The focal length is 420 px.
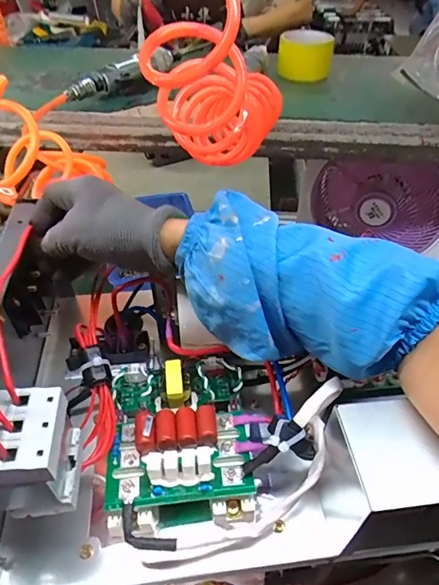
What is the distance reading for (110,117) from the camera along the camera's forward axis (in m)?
0.617

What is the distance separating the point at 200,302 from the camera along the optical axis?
323 millimetres

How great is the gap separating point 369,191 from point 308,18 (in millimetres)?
898

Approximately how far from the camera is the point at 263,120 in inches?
17.67

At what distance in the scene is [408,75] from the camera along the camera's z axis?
22.68 inches

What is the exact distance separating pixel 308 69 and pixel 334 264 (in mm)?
579

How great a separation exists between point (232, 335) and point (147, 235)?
100 millimetres

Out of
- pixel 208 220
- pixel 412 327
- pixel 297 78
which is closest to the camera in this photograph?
pixel 412 327

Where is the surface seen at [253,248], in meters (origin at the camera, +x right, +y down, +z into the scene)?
(0.025, -0.032, 0.307)

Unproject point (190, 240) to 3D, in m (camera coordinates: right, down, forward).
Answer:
(-0.022, -0.039, 0.317)

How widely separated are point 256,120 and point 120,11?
105.1cm

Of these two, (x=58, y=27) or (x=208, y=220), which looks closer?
(x=208, y=220)

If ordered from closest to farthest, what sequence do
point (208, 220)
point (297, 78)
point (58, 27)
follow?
1. point (208, 220)
2. point (297, 78)
3. point (58, 27)

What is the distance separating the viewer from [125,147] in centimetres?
65.7

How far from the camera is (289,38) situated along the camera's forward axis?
72.8cm

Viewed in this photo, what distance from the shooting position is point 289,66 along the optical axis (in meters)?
0.748

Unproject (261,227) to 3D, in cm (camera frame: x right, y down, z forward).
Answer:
(3.2, -4.9, 31.6)

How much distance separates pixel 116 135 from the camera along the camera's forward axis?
63.5 cm

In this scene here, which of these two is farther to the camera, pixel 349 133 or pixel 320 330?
pixel 349 133

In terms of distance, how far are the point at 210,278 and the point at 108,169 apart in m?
1.027

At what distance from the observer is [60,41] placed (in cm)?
207.5

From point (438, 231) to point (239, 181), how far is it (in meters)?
0.544

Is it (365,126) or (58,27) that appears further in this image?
(58,27)
